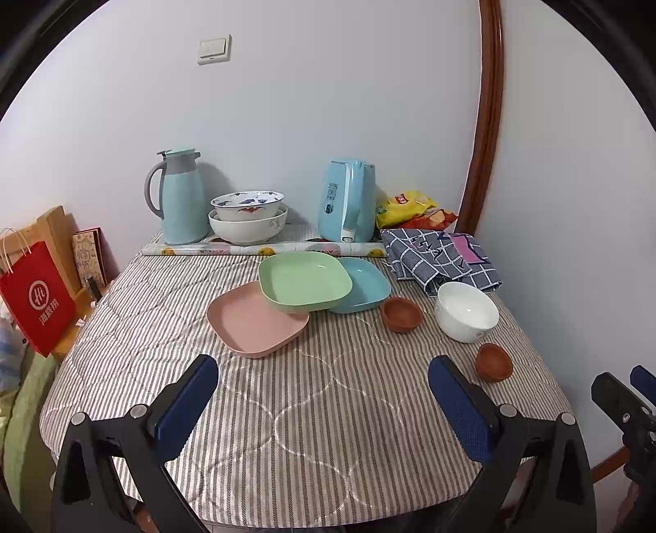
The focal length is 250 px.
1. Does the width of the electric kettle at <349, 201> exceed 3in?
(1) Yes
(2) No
1
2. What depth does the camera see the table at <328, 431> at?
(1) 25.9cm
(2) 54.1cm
1
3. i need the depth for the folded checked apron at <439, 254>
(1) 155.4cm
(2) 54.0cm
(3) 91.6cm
2
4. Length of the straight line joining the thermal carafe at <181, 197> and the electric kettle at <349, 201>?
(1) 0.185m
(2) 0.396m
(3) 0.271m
2
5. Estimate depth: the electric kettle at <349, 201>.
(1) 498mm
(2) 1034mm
1
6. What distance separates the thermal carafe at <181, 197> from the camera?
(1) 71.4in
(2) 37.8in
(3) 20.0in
3
